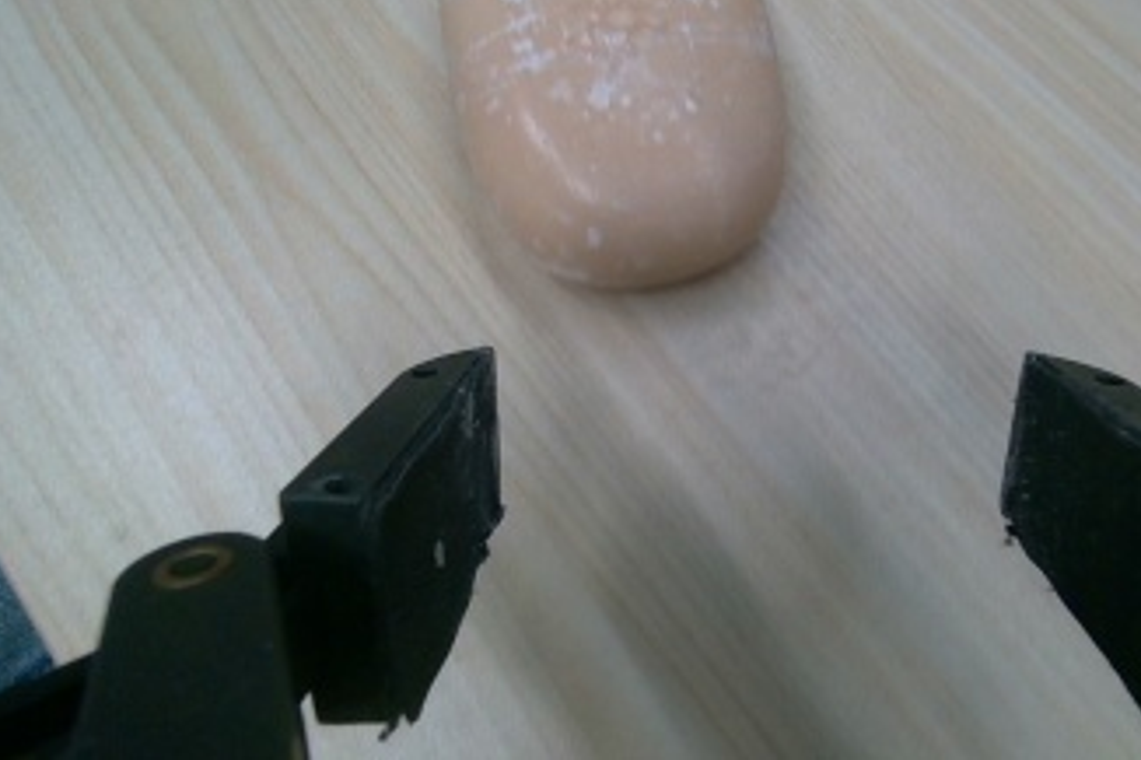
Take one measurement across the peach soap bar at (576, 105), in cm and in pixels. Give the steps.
True size ≈ 5.7 cm
Edge pixels: (453, 105), (785, 105)
Apparent size = 785 - 453 = 332 px
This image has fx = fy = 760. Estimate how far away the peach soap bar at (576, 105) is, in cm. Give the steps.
Distance from the camera = focal length * true size / apparent size = 760 * 5.7 / 332 = 13.0 cm
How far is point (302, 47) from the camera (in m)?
0.151
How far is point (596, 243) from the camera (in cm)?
12.2
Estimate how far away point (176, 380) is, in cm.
13.3
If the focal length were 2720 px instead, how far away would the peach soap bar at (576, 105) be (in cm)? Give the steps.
Distance from the camera = focal length * true size / apparent size = 2720 * 5.7 / 332 = 46.7 cm
